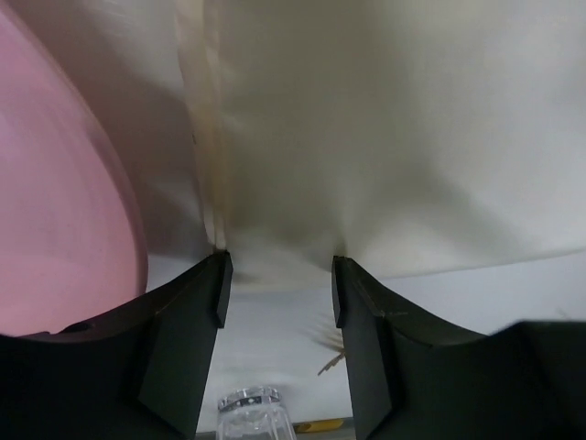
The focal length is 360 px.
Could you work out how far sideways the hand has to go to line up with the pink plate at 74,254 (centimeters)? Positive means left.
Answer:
7.2
